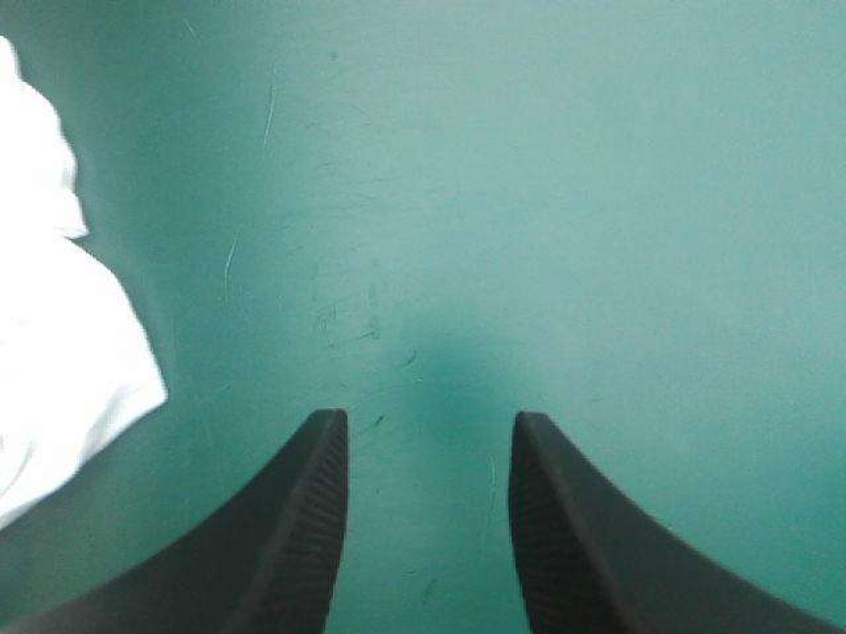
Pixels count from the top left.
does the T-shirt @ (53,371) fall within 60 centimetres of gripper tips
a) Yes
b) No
a
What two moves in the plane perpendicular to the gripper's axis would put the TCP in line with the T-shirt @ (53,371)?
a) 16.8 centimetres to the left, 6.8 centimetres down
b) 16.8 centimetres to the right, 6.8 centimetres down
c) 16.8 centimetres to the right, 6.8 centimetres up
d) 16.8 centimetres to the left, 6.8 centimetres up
a
